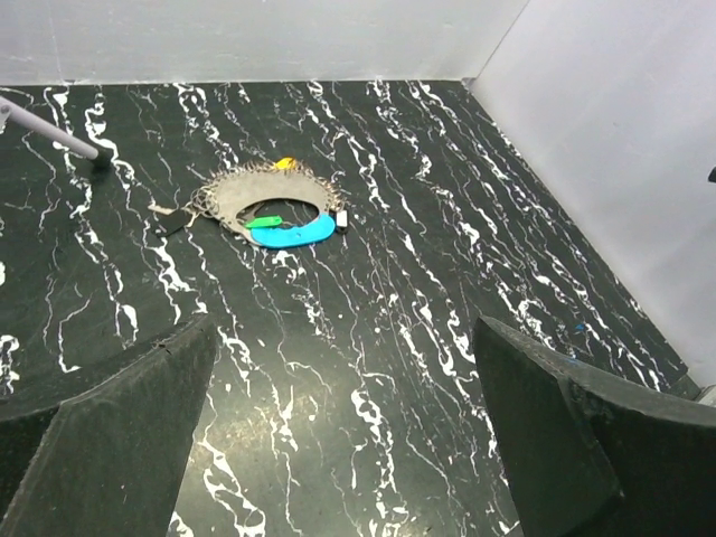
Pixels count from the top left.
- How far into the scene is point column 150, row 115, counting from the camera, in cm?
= 58.2
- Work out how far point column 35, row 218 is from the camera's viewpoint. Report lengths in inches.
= 17.8
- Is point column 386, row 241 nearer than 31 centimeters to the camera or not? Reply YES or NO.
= NO
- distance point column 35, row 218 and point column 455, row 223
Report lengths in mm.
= 551
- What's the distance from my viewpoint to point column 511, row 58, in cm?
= 88.6
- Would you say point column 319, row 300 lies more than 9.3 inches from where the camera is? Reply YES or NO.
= YES
